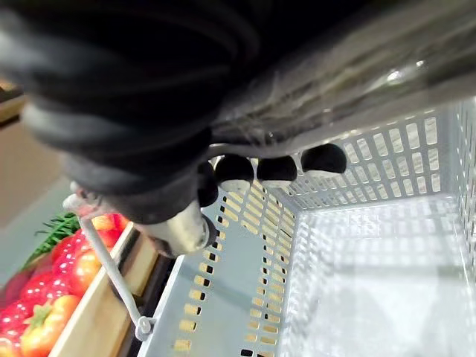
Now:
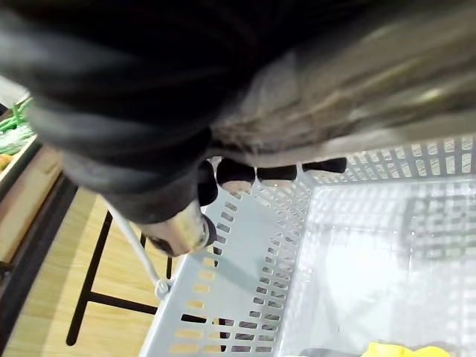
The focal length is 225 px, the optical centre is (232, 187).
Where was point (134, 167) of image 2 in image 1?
on the gripper
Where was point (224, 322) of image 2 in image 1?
out of view
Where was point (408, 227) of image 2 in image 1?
out of view
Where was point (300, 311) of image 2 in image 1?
out of view
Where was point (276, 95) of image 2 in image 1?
moved
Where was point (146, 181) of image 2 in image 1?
on the gripper
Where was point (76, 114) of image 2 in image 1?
on the gripper
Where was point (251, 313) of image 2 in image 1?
out of view
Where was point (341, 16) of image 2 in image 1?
on the gripper
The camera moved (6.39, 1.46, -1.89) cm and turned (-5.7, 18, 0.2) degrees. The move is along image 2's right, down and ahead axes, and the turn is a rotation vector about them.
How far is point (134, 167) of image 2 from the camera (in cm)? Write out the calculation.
Match in image 1: it moves with the camera, so can't triangulate
Depth by eye ~ 6.0 cm
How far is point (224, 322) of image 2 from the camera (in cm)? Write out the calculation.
Match in image 1: out of view, so can't triangulate
Depth by eye ~ 23.6 cm
